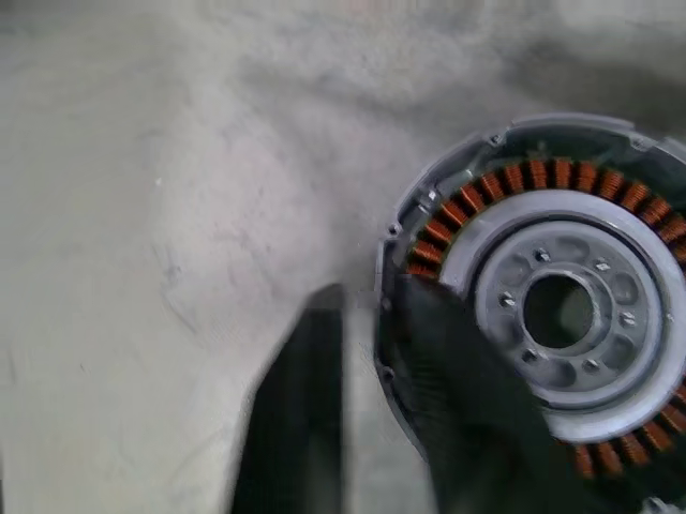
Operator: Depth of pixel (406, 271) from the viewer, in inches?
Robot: about 4.0 in
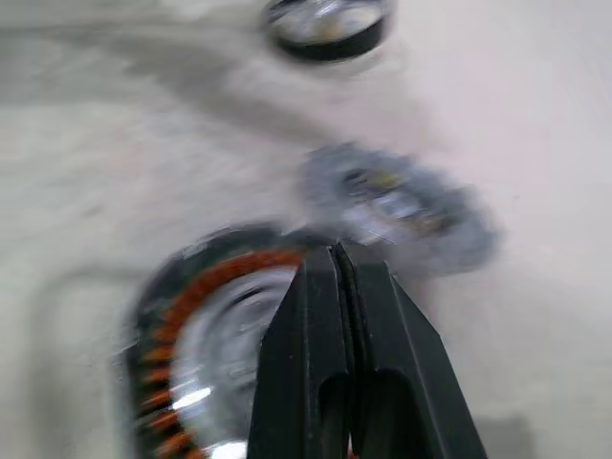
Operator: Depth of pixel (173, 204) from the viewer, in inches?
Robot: about 6.3 in
